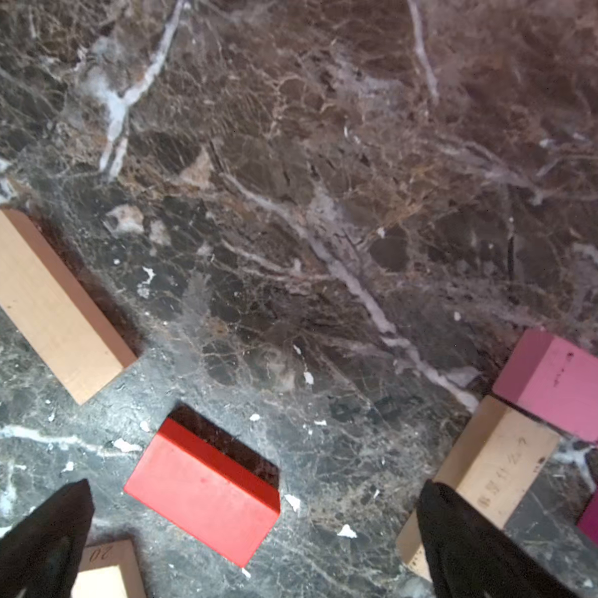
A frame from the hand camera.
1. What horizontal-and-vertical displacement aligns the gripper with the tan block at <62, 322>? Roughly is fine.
8 cm left, then 2 cm up.
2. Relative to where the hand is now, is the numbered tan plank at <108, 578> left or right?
Left.
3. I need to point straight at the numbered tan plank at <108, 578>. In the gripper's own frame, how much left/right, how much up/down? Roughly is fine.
6 cm left, then 7 cm down.
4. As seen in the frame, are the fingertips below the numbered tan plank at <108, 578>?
No.
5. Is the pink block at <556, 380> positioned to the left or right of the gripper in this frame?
Right.
